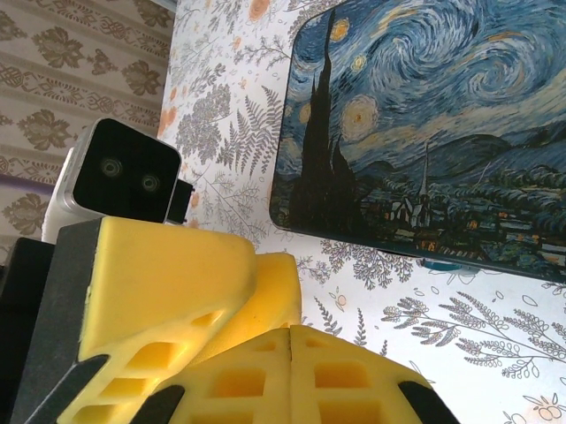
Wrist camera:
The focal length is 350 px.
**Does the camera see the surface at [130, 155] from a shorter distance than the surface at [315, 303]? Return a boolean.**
true

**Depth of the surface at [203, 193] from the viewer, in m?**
Approximately 0.443m.

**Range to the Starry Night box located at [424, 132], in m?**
0.141m.

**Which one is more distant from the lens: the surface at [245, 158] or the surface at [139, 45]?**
the surface at [139, 45]

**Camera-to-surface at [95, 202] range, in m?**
The depth is 0.141m.

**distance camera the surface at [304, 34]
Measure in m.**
0.208m.

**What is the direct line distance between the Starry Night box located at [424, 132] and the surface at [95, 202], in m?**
Roughly 0.138m.

